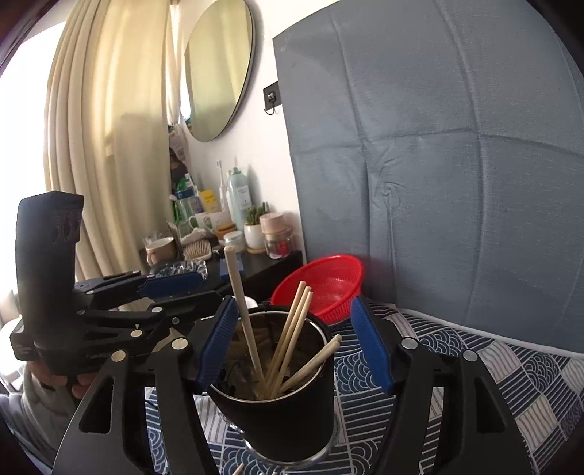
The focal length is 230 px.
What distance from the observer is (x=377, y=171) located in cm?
33.6

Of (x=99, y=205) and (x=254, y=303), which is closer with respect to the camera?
(x=254, y=303)

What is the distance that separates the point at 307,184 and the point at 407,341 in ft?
1.39

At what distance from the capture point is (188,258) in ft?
1.89

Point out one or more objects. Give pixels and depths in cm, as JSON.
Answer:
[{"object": "wooden chopsticks", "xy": [288, 336], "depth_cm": 17.6}, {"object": "black utensil cup", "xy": [277, 413], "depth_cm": 11.0}, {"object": "curtain", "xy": [110, 146], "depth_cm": 64.5}]

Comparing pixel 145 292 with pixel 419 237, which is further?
pixel 419 237

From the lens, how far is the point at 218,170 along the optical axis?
0.73 m

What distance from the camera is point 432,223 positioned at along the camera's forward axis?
0.958ft

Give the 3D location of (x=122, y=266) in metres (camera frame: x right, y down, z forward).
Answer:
(-0.695, 0.097, 0.735)

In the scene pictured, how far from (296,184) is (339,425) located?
17.93 inches

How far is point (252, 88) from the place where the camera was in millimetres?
480

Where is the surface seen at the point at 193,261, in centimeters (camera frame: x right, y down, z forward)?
(-22.9, 4.3, 49.0)

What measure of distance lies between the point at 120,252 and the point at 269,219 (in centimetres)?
69.2

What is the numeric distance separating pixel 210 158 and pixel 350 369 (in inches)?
30.65

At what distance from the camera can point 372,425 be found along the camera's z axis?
190 millimetres

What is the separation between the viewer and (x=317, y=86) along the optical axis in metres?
0.35

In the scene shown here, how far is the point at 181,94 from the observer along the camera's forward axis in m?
0.81
